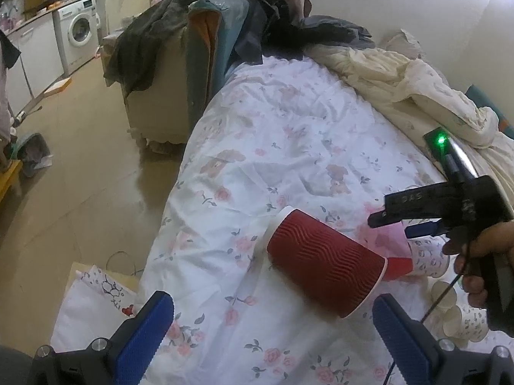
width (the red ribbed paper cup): 76 millimeters
